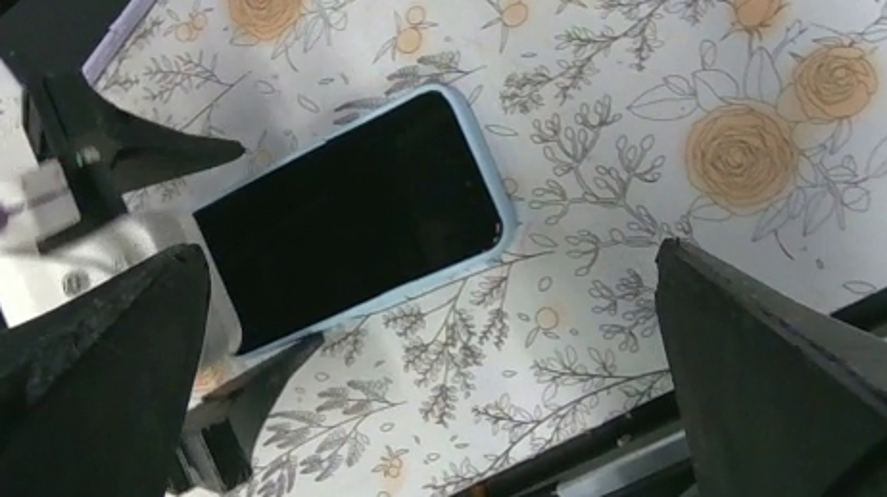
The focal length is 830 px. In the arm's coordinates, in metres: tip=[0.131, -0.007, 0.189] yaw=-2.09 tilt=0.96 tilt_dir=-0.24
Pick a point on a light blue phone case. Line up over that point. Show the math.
Light blue phone case: at (469, 265)
Spot straight below the gripper: (615, 221)
Offset right in the picture ≈ -0.057 m
Offset up in the picture ≈ -0.017 m
Picture right, in the arm's axes = (cos(yaw), sin(yaw)) = (cos(-2.09), sin(-2.09)) = (-0.496, -0.868)
Picture up, in the arm's axes = (-sin(yaw), cos(yaw)) = (0.868, -0.496)
Move = offset right × picture right + offset up × picture up = -0.057 × (-0.496, -0.868) + (-0.017) × (0.868, -0.496) = (0.014, 0.058) m
Goal = tip + move = (0.131, -0.007) + (0.014, 0.058) = (0.145, 0.051) m
Distance to move = √(0.014² + 0.058²) = 0.060 m
Lined up before moving (within 0.02 m)? 0.060 ≥ 0.02, so no
